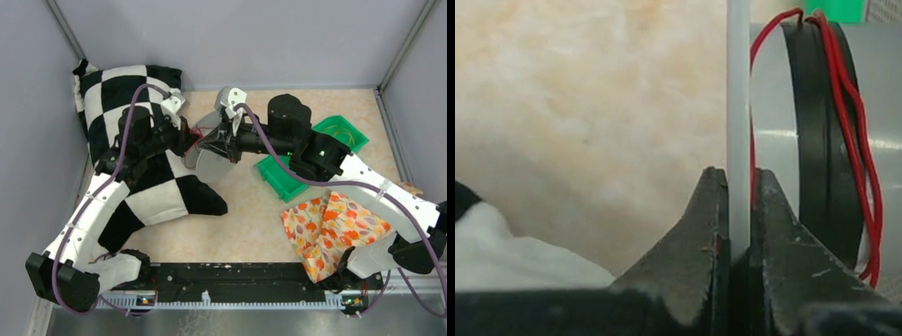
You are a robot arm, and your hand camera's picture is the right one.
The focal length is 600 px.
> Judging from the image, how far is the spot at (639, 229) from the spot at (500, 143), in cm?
11.7
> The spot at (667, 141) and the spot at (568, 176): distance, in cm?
7.4
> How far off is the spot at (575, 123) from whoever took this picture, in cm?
44.8
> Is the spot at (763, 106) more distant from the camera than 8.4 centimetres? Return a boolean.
True
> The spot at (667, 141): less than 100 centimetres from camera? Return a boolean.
True
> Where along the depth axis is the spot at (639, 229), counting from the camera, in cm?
42.9
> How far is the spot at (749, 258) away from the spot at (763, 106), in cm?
7.1
